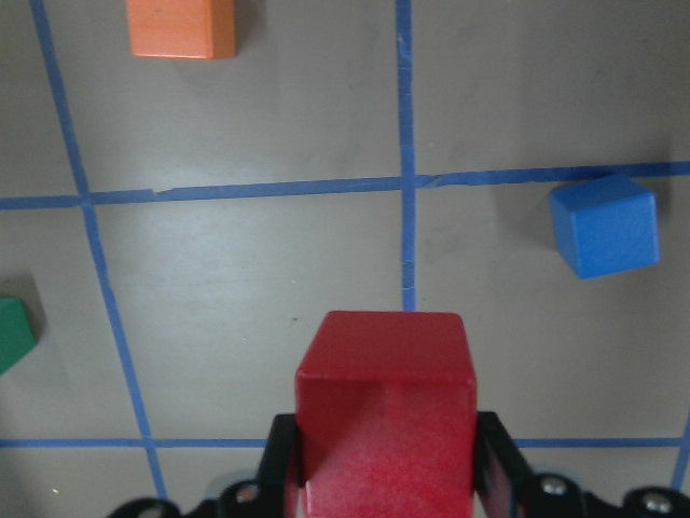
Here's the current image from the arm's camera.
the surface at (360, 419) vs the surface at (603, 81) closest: surface at (360, 419)
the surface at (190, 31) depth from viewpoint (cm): 28.6
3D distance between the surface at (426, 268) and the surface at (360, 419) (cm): 25.2
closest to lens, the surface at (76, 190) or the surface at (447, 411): surface at (447, 411)
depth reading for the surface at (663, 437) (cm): 42.9
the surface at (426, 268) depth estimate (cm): 38.4
